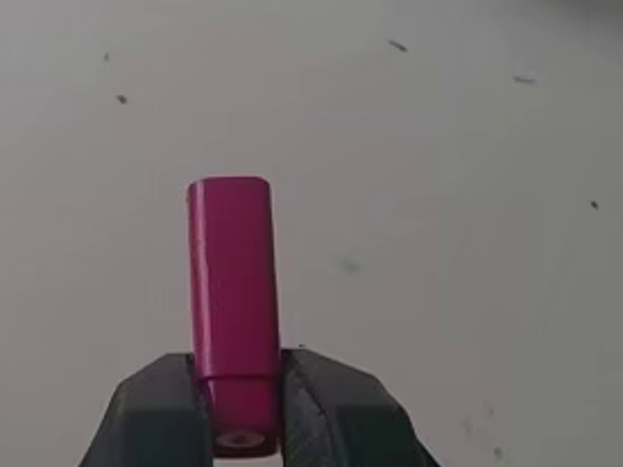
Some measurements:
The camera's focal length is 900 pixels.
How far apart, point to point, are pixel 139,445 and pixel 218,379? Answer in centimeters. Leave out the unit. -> 2.4
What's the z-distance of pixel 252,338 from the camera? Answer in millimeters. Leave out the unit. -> 97
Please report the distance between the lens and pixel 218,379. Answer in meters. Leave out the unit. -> 0.095
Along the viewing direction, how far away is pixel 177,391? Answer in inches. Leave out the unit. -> 3.3
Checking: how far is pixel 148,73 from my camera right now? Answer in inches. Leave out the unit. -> 9.5
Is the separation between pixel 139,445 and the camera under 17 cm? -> yes
